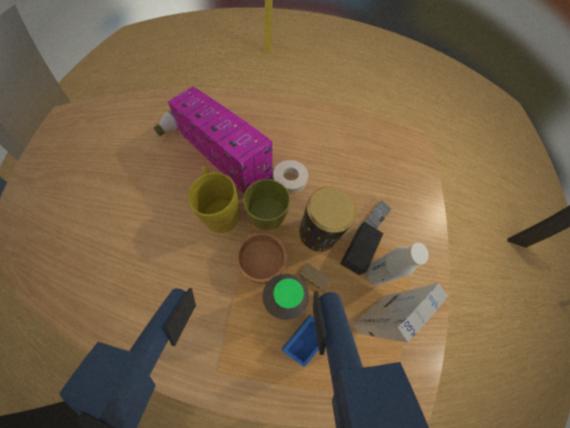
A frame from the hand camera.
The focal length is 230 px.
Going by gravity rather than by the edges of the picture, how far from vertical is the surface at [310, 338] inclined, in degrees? 89 deg
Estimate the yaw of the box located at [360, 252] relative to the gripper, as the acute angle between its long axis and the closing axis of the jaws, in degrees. 59 deg
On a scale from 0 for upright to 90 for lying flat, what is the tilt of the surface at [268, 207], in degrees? 90 deg
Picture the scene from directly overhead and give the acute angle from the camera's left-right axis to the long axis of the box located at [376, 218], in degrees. 47 deg
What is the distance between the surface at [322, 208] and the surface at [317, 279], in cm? 13.3 centimeters
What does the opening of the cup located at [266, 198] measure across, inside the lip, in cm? 7.4 centimeters
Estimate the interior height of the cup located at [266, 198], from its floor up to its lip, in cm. 5.6 centimeters
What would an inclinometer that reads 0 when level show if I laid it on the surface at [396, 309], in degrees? 90 deg
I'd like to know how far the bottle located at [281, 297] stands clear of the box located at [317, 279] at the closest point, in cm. 2.5 centimeters
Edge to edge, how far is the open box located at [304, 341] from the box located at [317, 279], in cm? 4.8 centimeters
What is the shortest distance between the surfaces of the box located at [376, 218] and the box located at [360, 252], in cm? 0.8 centimeters
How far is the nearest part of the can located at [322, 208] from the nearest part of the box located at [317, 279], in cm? 2.6 centimeters
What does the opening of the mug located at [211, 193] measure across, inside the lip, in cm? 7.3 centimeters
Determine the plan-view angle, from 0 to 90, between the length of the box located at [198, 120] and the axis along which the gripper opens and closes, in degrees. 44 deg
